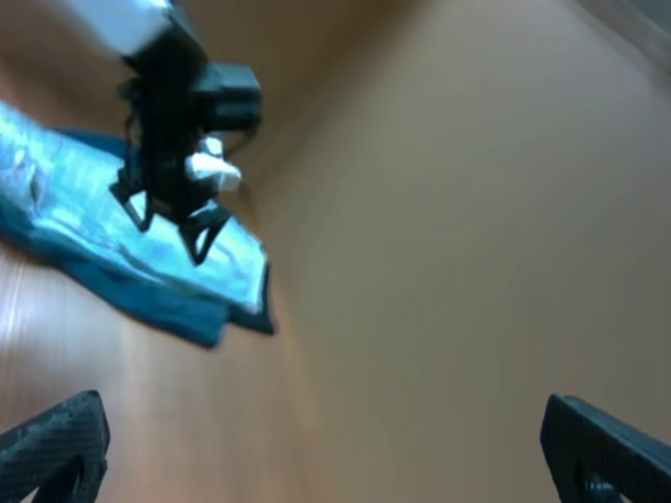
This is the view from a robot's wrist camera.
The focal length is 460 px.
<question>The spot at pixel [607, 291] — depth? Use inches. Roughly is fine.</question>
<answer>around 23 inches</answer>
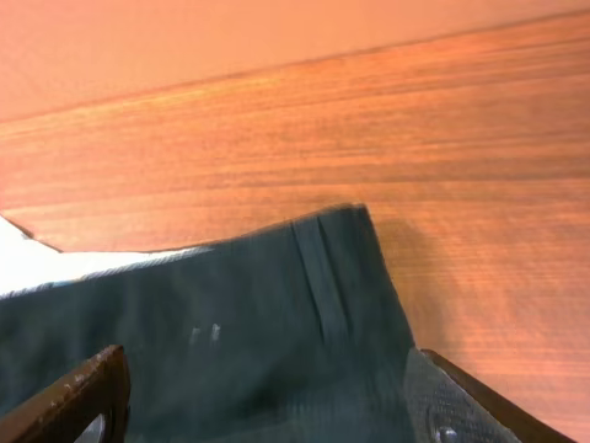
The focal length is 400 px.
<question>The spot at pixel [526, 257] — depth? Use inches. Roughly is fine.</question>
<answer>around 8 inches</answer>
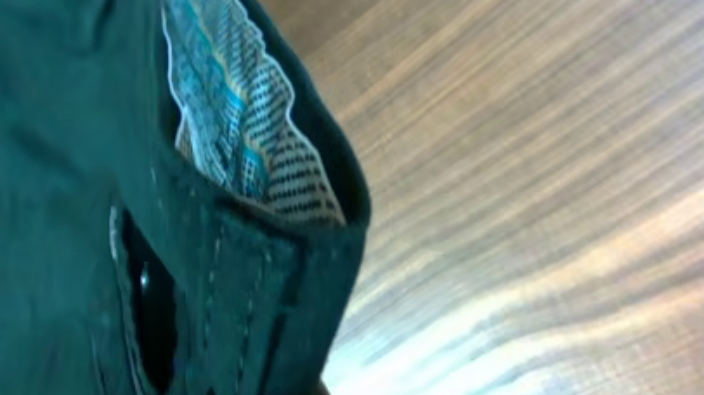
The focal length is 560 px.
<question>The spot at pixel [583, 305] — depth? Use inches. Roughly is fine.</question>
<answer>around 10 inches</answer>
